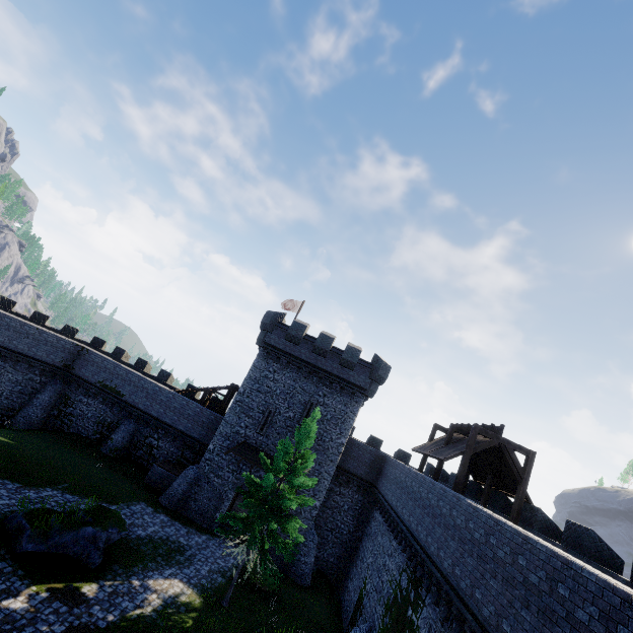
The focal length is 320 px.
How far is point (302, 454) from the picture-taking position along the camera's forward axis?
62.8 ft

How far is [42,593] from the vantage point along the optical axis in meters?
12.4

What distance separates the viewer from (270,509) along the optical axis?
55.7ft

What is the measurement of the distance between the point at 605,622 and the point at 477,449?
1038 centimetres

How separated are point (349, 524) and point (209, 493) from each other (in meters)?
11.7

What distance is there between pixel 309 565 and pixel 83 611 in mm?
15137

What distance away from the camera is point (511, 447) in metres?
15.7

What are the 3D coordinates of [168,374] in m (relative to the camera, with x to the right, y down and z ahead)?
(-15.95, 6.53, 35.24)

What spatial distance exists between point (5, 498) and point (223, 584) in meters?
12.1

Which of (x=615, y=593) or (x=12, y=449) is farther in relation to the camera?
(x=12, y=449)

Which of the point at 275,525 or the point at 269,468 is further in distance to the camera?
the point at 269,468

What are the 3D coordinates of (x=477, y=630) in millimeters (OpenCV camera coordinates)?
(4413, 8652, 8806)

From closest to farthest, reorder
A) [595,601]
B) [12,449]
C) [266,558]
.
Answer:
[595,601], [266,558], [12,449]

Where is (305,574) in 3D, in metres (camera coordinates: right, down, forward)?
(-0.73, 18.36, 22.80)

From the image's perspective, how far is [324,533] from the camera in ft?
87.0

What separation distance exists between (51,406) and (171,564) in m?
21.3

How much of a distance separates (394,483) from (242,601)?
11.0 meters

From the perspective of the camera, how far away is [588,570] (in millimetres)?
6476

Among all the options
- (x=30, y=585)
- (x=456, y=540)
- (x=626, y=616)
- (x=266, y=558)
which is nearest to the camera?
(x=626, y=616)

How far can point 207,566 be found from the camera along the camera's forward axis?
755 inches

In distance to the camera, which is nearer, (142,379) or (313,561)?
(313,561)

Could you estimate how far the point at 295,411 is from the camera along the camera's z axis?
26.7 meters

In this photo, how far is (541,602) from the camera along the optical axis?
7.20 metres
